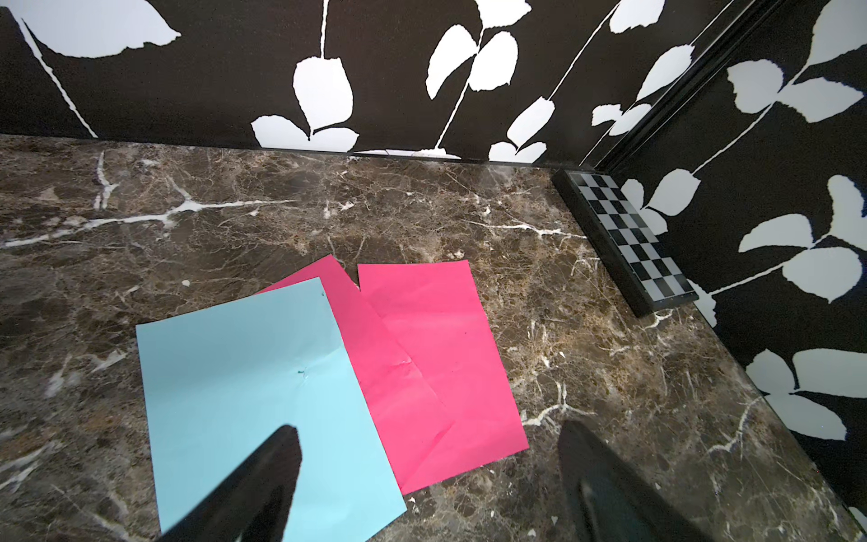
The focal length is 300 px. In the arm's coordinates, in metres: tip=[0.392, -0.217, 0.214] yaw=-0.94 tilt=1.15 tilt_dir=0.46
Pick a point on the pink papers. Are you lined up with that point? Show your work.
Pink papers: at (422, 356)
Spot straight below the gripper: (340, 481)
Offset right in the picture ≈ 0.068 m
Offset up in the picture ≈ 0.104 m
Picture right, in the arm's axes = (cos(yaw), sin(yaw)) = (cos(-0.94), sin(-0.94)) = (0.590, -0.808)
Picture up, in the arm's axes = (-sin(yaw), cos(yaw)) = (0.808, 0.590)
Move = offset right × picture right + offset up × picture up = 0.068 × (0.590, -0.808) + 0.104 × (0.808, 0.590) = (0.124, 0.006) m
Target = tip + move = (0.392, -0.217) + (0.124, 0.006) = (0.516, -0.211) m
Length of the move = √(0.124² + 0.006²) = 0.124 m
Lined up (within 0.02 m)? 0.124 ≥ 0.02, so no
